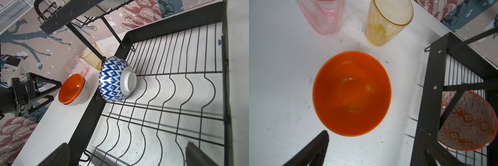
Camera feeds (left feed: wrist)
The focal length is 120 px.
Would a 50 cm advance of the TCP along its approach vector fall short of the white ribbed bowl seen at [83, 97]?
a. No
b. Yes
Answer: a
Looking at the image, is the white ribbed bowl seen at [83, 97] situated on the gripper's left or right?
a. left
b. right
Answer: a
